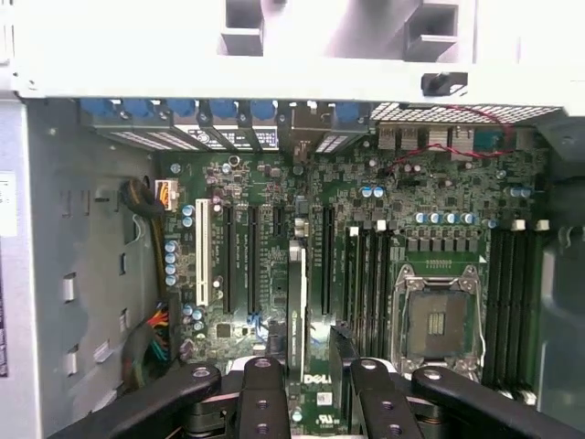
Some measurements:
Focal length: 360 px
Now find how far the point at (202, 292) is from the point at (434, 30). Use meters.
Approx. 0.278 metres.
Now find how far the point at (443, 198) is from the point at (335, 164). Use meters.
Approx. 0.096 metres.
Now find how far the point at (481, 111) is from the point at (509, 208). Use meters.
Approx. 0.151 metres.
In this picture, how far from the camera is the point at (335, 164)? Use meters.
Approx. 0.297 metres.
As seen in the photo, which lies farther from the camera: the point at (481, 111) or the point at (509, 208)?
The point at (509, 208).
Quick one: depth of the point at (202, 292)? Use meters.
Approx. 0.291 metres.
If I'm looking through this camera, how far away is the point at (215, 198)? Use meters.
Approx. 0.288 metres.
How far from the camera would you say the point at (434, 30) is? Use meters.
Approx. 0.281 metres.
